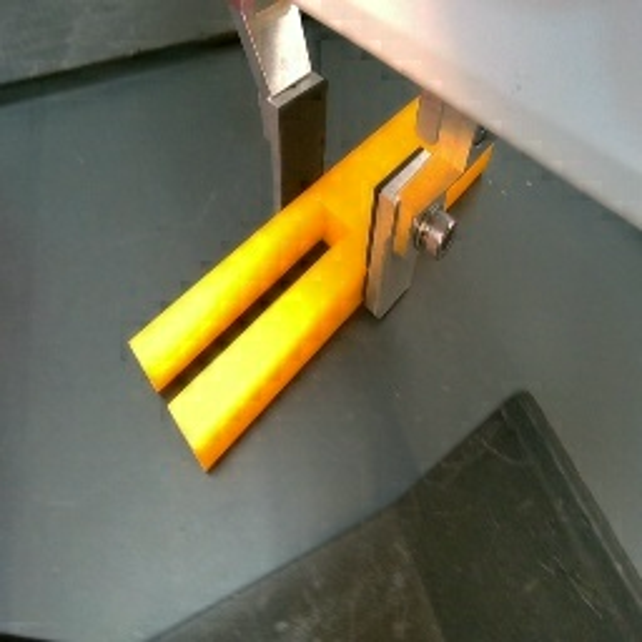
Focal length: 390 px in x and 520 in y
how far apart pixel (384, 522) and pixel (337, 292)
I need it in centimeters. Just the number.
5.7
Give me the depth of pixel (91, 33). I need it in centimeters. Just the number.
20.0
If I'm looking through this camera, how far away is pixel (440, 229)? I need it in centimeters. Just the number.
11.7
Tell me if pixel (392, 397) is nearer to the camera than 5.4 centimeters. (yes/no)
no
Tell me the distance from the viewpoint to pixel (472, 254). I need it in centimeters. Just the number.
15.4
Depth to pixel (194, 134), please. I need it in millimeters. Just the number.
189
